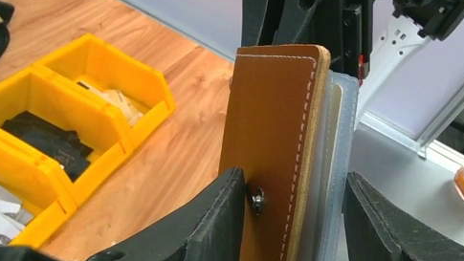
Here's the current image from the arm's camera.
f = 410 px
To line the gripper up with the brown leather, it needs to move 0.5 centimeters left.
Looking down the gripper's axis, the fingertips are behind the brown leather by 1.9 centimeters.
